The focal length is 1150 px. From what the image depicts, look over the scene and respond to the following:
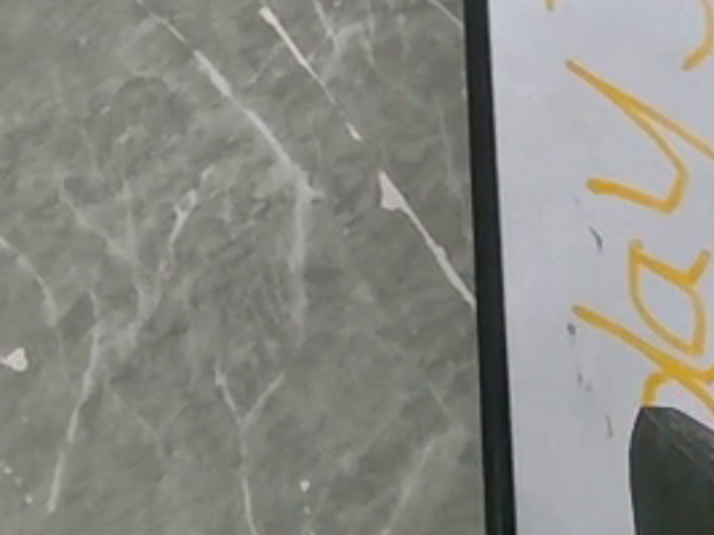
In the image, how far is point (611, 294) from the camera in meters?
0.307

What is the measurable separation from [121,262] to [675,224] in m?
0.262

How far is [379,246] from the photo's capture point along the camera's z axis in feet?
1.655

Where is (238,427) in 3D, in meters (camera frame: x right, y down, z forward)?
(-0.049, 0.065, 0.469)

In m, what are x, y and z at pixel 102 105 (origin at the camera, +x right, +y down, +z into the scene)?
(-0.120, -0.077, 0.544)

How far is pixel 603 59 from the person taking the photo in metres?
0.343

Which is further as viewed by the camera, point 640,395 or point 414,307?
point 414,307

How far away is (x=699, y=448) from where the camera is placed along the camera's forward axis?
12.5cm

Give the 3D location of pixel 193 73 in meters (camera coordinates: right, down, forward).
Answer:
(-0.078, -0.093, 0.550)

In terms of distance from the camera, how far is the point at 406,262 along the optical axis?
0.500 m

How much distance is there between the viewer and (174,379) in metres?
0.480

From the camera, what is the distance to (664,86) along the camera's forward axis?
0.354 metres

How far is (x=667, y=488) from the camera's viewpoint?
5.17 inches

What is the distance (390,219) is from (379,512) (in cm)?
13.1

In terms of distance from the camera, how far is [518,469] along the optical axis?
269 mm

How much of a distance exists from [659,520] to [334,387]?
1.129ft

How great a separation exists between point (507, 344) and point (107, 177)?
29.4 cm

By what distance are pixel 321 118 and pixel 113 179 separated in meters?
0.099

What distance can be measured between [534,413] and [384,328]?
0.694ft
